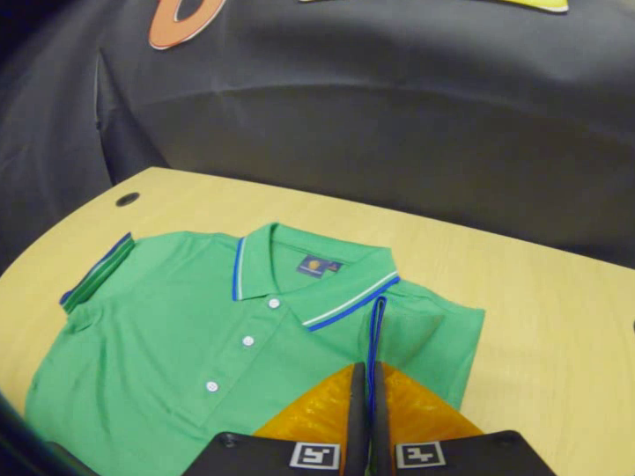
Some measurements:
Which is further off, the spot at (157, 207) or the spot at (384, 326)?
[A] the spot at (157, 207) [B] the spot at (384, 326)
Answer: [A] the spot at (157, 207)
Measure how far the spot at (384, 326) and the spot at (339, 331) are from each other.
[A] 18 centimeters [B] 8 centimeters [C] 2 centimeters [D] 4 centimeters
Answer: [D] 4 centimeters
depth from camera for the spot at (560, 69)
[A] 3 centimeters [B] 16 centimeters [C] 9 centimeters [D] 5 centimeters
Answer: [B] 16 centimeters
From this vantage point, how far off is the spot at (339, 331)?
[A] 150 centimeters [B] 79 centimeters [C] 42 centimeters [D] 22 centimeters
Answer: [D] 22 centimeters
is the camera less than 50 centimeters away from the spot at (440, 297)
[A] Yes [B] No
Answer: [A] Yes
Going by depth from the camera, is the spot at (155, 390) the nearer one relative to the spot at (294, 229)?
[A] Yes [B] No
Answer: [A] Yes
Estimate the true distance between the spot at (560, 69) and the spot at (440, 297).
[A] 32 centimeters [B] 46 centimeters
Answer: [A] 32 centimeters
